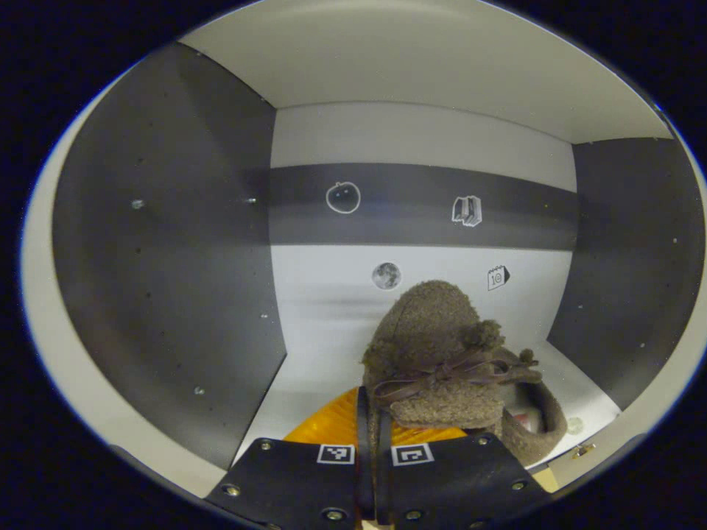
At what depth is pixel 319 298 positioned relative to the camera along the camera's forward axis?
336mm

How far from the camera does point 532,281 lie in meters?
0.302

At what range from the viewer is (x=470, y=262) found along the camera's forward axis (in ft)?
0.989

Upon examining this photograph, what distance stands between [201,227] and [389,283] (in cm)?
24.5

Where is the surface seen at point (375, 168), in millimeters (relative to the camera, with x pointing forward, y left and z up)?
(272, -26, 137)

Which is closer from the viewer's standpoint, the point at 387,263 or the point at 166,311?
the point at 166,311

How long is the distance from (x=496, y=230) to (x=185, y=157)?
369 mm

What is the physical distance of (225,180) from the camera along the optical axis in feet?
0.644

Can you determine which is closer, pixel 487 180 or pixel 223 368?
pixel 223 368

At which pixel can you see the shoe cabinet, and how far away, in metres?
(173, 243), 0.136 metres

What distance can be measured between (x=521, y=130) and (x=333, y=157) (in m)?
0.287

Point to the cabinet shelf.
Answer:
[317, 346]

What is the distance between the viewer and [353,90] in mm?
221

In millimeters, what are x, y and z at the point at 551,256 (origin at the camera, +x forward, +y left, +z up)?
(285, -323, 17)

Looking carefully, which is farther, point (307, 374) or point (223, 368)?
point (307, 374)

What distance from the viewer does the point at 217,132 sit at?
0.161 m

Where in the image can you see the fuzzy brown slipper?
(434, 352)

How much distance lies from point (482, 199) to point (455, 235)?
0.230ft

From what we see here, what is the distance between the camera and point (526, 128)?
22.3 cm

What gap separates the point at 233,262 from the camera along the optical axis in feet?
0.750
